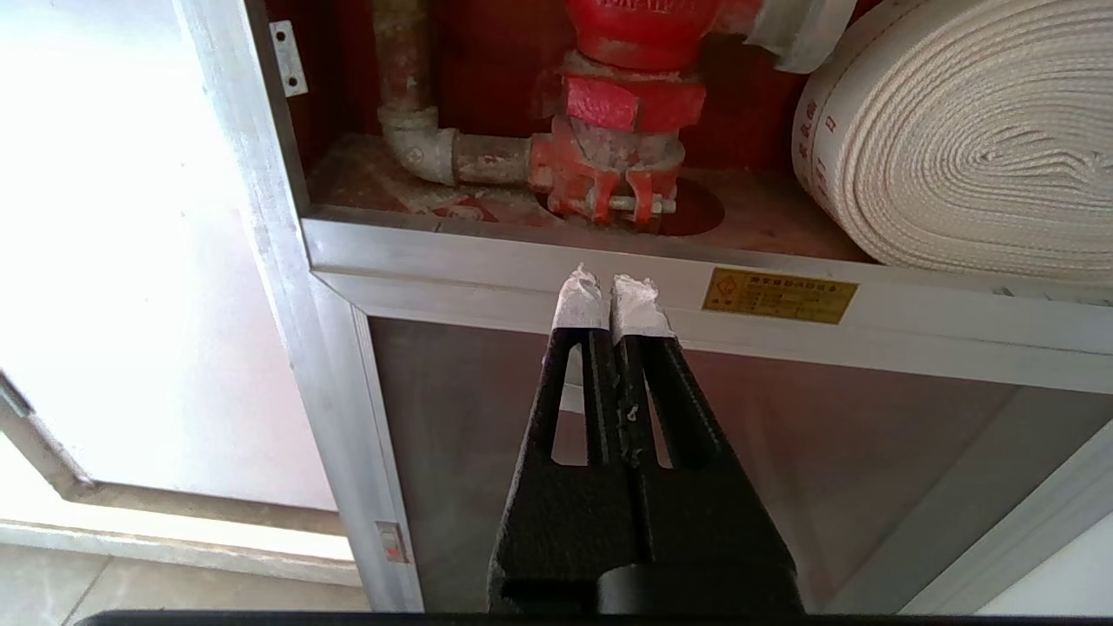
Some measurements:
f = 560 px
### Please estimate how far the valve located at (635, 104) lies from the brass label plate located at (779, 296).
About 15.3 centimeters.

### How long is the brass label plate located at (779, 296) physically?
About 9.3 centimeters.

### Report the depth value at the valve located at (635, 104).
About 33.7 centimeters.

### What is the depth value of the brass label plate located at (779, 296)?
About 36.5 centimeters.

